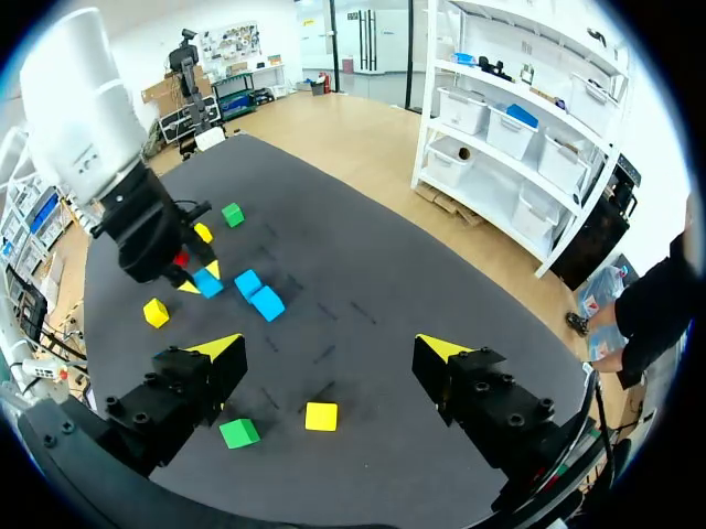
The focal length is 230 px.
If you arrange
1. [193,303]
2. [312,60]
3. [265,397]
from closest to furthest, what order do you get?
[265,397] → [193,303] → [312,60]

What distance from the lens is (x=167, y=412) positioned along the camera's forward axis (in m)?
0.039

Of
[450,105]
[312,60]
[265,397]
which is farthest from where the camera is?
[312,60]

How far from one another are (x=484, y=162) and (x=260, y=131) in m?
2.362

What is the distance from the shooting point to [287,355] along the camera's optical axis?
266 millimetres

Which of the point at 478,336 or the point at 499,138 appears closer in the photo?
the point at 478,336

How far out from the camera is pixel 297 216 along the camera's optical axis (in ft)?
1.367

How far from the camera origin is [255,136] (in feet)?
7.540

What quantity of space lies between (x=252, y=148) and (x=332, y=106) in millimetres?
2832

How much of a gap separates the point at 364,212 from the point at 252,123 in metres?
2.992

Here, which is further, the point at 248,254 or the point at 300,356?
the point at 248,254

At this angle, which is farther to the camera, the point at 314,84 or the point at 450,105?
the point at 314,84

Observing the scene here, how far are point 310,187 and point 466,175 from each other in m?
1.395

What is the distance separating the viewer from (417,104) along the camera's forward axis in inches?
100.38

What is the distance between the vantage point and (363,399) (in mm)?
230

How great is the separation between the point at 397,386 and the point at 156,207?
313mm

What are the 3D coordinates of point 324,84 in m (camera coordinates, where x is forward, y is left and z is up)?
(3.050, 0.217, 2.825)

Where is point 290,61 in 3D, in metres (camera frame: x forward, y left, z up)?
(2.849, 0.803, 3.317)

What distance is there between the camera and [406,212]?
4.704ft

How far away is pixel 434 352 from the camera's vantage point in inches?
3.35

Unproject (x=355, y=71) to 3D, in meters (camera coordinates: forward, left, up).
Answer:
(2.752, -0.272, 2.872)

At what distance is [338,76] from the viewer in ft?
9.684

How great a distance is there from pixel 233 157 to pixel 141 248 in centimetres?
54.7
